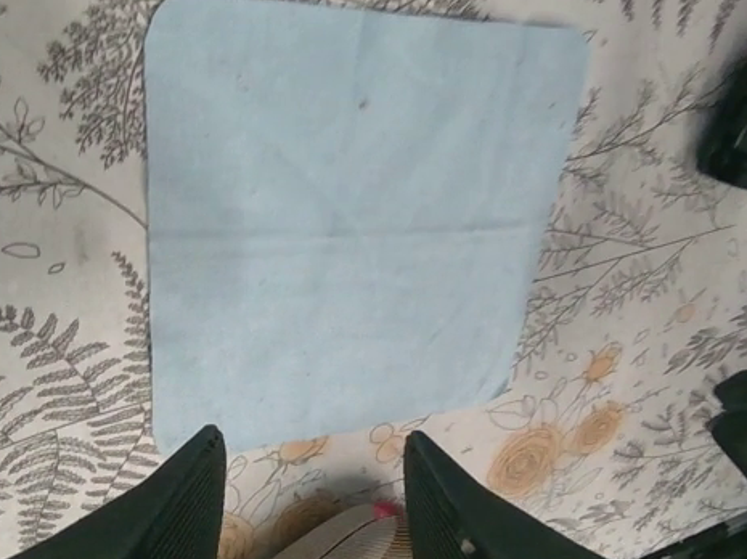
Please say whether the light-blue cloth at (359, 129) lies to the right of the robot's hand.
Answer: Yes.
How far does the TCP still need to travel forward to reach the level of the light-blue cloth at (359, 129)?
Answer: Around 9.1cm.
